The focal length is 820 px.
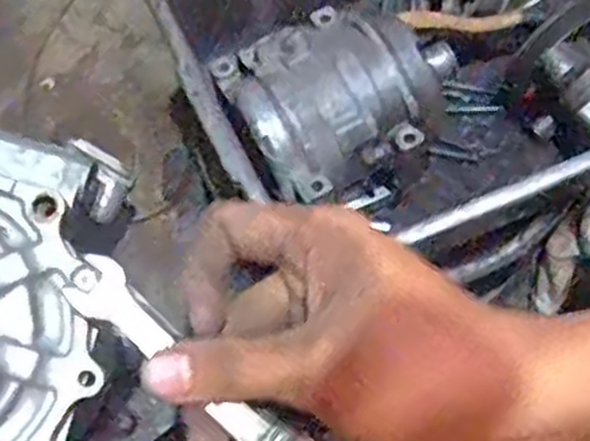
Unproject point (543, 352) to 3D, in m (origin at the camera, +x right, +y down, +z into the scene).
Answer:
(0.081, 0.043, 0.261)

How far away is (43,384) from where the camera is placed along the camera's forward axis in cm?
28.0

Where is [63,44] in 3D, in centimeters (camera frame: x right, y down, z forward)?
(-27.7, -20.9, 102.7)

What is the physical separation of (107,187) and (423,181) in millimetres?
430

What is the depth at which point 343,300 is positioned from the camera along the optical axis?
0.267 m

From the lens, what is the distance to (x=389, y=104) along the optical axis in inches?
24.34

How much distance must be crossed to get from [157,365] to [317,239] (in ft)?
0.222

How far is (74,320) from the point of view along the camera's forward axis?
0.935ft

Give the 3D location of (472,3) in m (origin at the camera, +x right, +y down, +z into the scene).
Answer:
(0.159, -0.191, 0.746)

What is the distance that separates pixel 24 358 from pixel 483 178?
20.81 inches

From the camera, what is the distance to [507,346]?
259 millimetres

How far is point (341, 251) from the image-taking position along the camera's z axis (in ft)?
0.907

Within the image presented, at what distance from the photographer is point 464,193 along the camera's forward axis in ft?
2.401

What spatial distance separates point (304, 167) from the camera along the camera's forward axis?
60.8 centimetres

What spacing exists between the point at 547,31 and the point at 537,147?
0.098 m

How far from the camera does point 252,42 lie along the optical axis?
0.684 m

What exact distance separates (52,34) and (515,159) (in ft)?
1.960

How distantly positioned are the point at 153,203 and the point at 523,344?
0.699 metres
